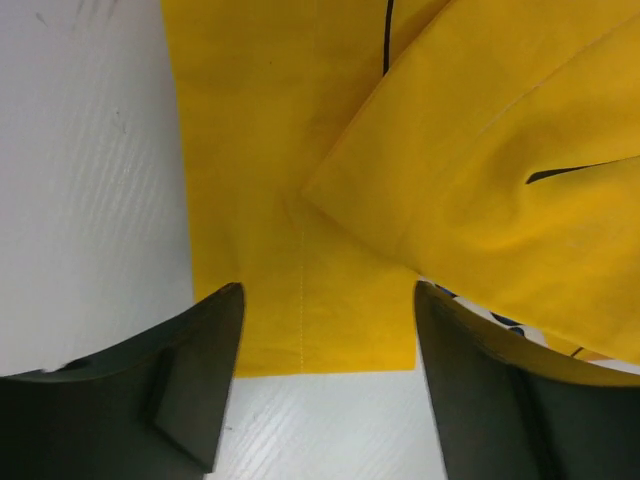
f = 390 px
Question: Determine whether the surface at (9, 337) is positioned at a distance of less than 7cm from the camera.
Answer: no

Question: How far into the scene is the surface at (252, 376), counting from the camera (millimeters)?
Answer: 179

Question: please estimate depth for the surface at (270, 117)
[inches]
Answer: 5

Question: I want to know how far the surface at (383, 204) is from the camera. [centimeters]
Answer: 14

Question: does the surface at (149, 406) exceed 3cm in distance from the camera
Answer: yes

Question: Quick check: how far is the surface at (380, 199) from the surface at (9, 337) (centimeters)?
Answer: 16

